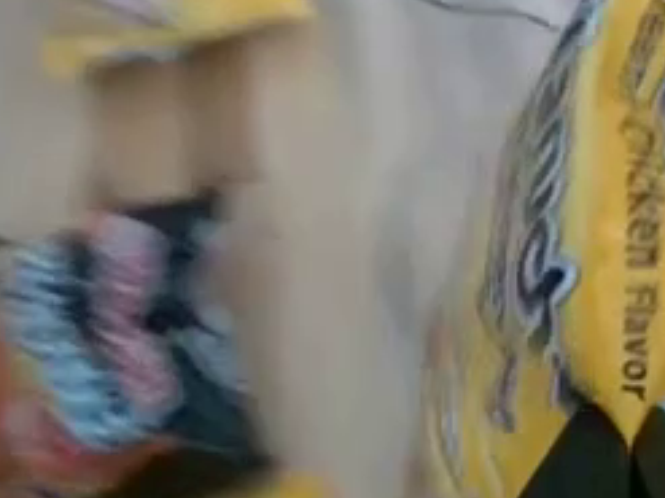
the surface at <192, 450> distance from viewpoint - 30.7 cm.
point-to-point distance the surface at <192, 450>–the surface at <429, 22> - 24.1 cm.
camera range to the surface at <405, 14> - 44.2 cm.
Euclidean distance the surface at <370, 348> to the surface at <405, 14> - 17.8 cm.
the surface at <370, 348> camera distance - 36.0 cm.
